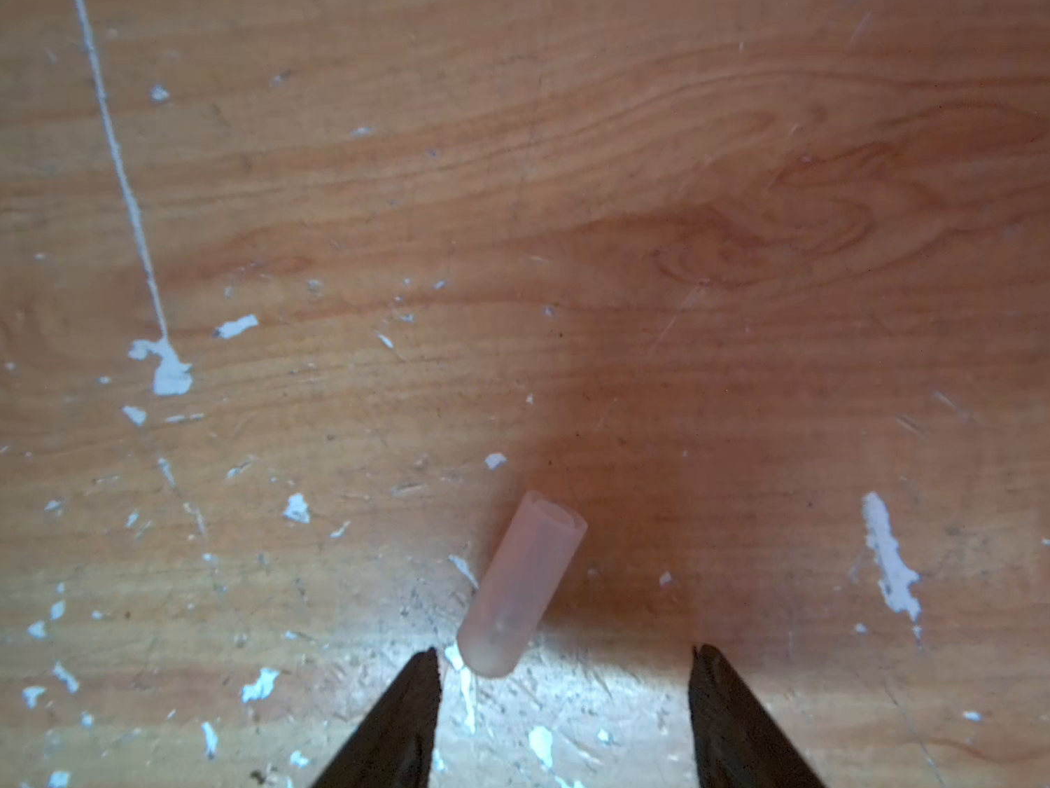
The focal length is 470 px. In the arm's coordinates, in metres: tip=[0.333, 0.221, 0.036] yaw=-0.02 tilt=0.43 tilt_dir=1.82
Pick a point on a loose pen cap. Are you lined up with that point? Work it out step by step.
Loose pen cap: pixel (525, 583)
Where the gripper would land: (569, 627)
Error right in the image ≈ -0.009 m
Error up in the image ≈ 0.012 m
Image right, in the arm's axes = (cos(yaw), sin(yaw)) = (cos(-0.02), sin(-0.02)) = (1.000, -0.020)
Image up, in the arm's axes = (-sin(yaw), cos(yaw)) = (0.020, 1.000)
Move = error right × image right + error up × image up = -0.009 × (1.000, -0.020) + 0.012 × (0.020, 1.000) = (-0.009, 0.012) m
Target = tip + move = (0.333, 0.221) + (-0.009, 0.012) = (0.324, 0.233) m
Distance to move = √((-0.009)² + 0.012²) = 0.015 m
Lined up (within 0.02 m)? 0.015 < 0.02, so yes
